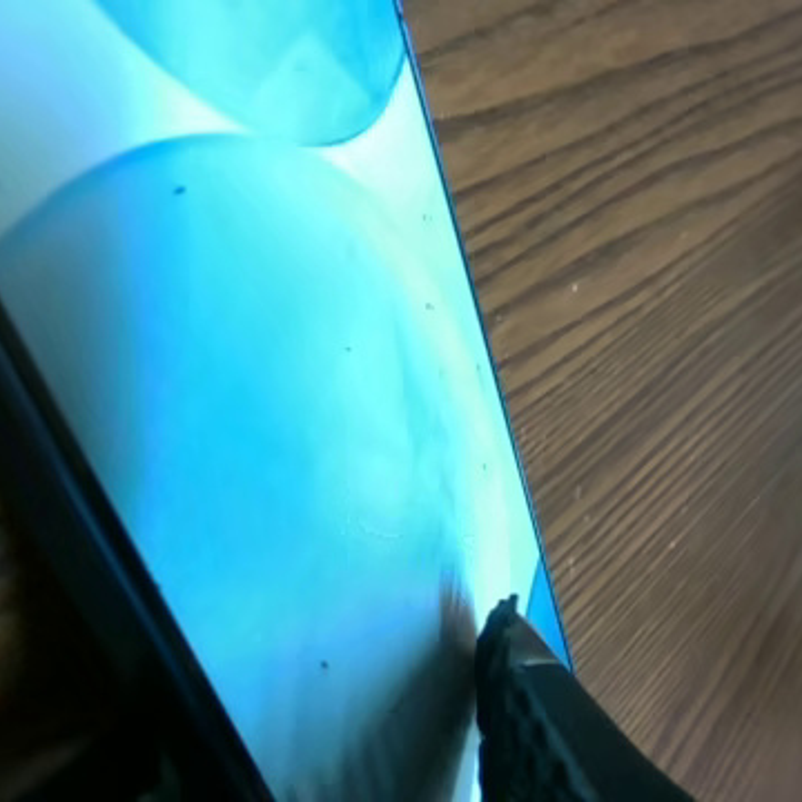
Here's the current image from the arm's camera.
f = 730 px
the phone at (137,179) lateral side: left
